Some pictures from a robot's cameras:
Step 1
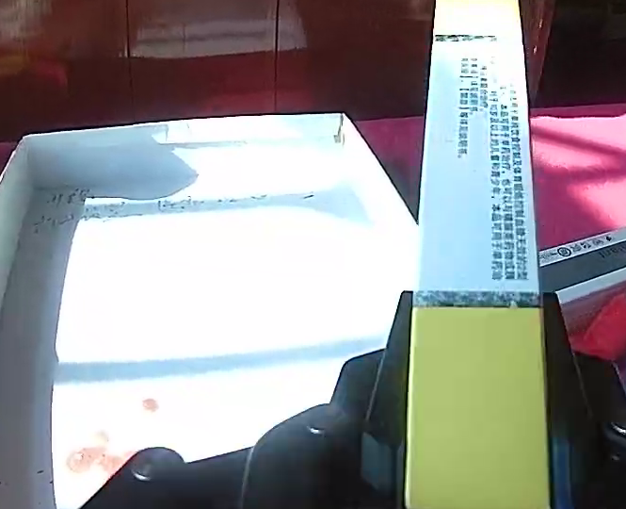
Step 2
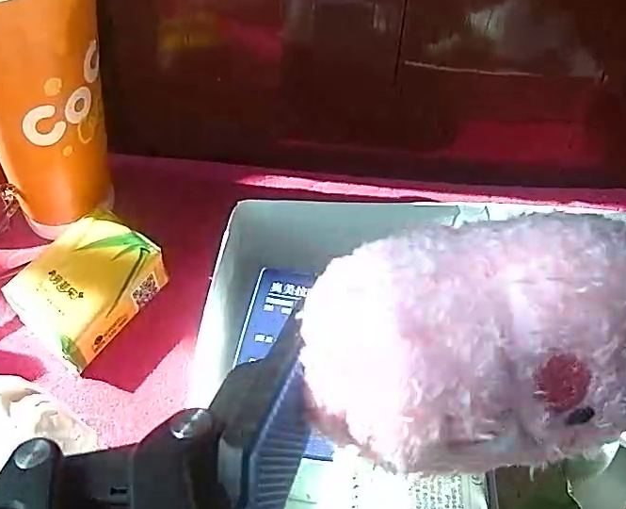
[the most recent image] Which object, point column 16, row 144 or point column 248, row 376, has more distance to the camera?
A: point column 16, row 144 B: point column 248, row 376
A
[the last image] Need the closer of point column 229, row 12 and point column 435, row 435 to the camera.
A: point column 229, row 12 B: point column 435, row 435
B
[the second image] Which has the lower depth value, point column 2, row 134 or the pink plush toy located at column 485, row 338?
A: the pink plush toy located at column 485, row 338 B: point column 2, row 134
A
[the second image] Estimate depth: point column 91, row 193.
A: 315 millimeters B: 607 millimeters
A
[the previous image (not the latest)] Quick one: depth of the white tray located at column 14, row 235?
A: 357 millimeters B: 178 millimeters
A
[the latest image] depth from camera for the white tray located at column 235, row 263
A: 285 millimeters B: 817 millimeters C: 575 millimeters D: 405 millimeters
A
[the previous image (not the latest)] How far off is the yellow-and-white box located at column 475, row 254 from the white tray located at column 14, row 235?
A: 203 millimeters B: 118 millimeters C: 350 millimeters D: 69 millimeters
C
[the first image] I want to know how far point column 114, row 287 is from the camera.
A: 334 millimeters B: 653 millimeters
A
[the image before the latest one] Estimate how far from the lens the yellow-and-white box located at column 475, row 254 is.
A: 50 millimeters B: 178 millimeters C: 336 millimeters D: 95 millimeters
D
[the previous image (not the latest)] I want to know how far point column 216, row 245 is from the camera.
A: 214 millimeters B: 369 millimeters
B
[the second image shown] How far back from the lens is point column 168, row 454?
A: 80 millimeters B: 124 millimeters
A
